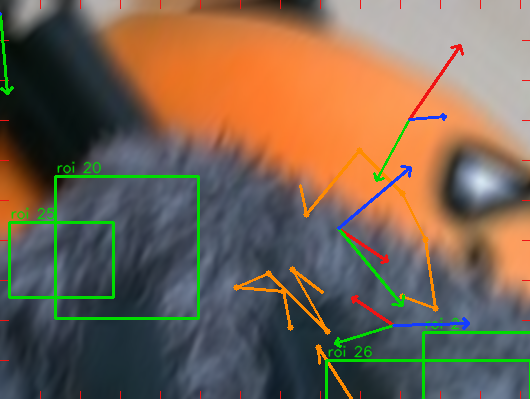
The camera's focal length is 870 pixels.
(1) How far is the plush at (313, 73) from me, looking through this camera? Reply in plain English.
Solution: The range from the camera to the plush at (313, 73) is 16.8 centimeters.
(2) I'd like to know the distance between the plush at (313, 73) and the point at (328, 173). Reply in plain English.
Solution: A straight line from the plush at (313, 73) to the point at (328, 173) would be 3.1 centimeters long.
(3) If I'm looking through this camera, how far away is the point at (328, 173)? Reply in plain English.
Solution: In this image, the depth of the point at (328, 173) is roughly 14.3 centimeters.
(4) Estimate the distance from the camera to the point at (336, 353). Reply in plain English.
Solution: Looking through the camera, the point at (336, 353) is about 8.6 centimeters away.
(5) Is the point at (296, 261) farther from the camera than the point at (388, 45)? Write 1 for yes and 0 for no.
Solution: 0
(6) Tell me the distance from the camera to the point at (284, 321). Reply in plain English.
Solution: Judging by eye, the point at (284, 321) is 9.3 centimeters from the camera.
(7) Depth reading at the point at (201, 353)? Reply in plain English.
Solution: From where the picture was taken, the point at (201, 353) is about 9.2 centimeters away.
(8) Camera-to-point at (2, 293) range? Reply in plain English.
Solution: The scene depth at the point at (2, 293) is 9.4 centimeters.
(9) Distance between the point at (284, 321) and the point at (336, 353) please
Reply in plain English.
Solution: The 3D distance between the point at (284, 321) and the point at (336, 353) comes to 0.9 centimeters.
